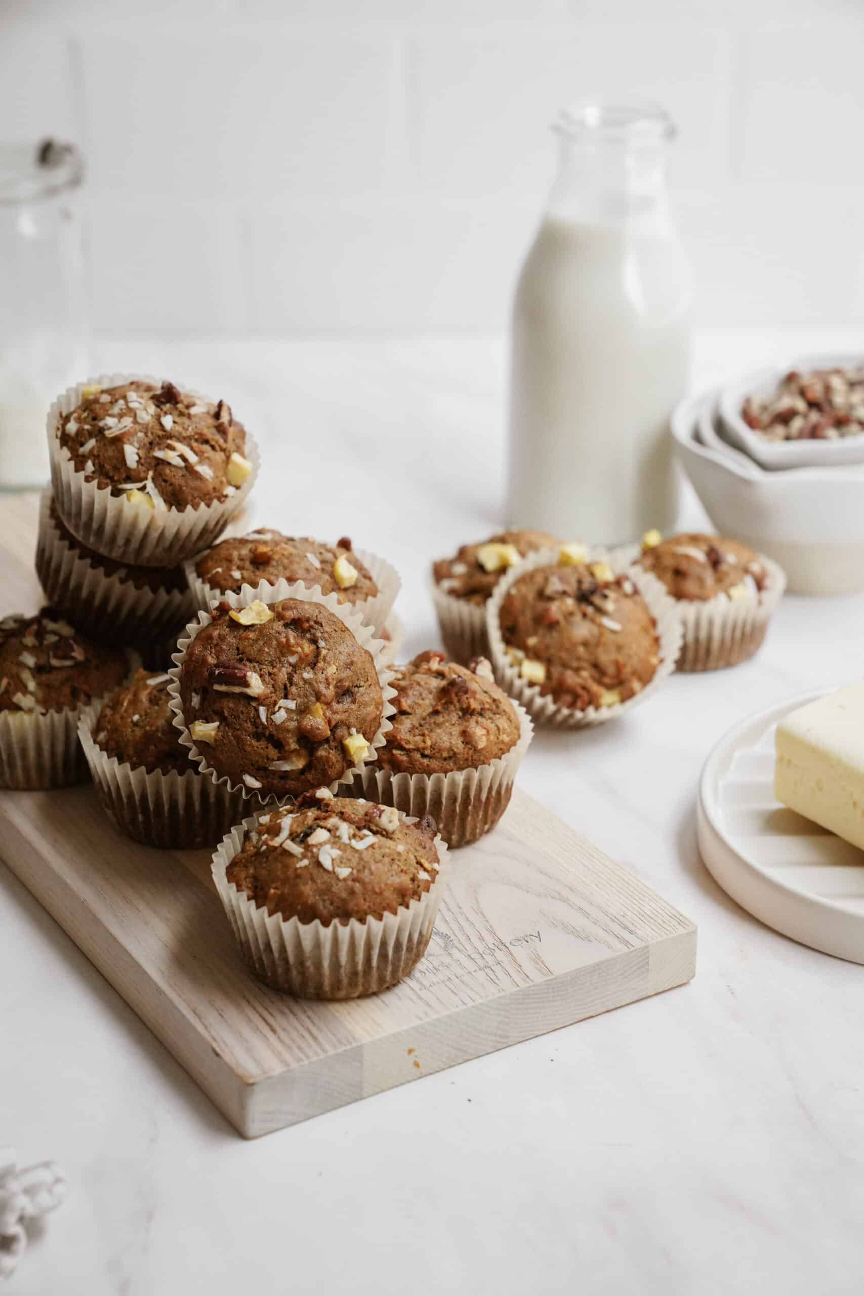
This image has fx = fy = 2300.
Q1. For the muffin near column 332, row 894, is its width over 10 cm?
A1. No.

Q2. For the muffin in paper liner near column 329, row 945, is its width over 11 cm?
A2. No.

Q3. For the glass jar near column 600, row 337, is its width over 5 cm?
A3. Yes.

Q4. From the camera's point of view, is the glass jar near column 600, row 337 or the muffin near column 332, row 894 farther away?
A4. glass jar

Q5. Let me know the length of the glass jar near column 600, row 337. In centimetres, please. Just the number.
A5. 19.4

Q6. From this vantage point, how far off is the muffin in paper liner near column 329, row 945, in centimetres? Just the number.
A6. 70.6

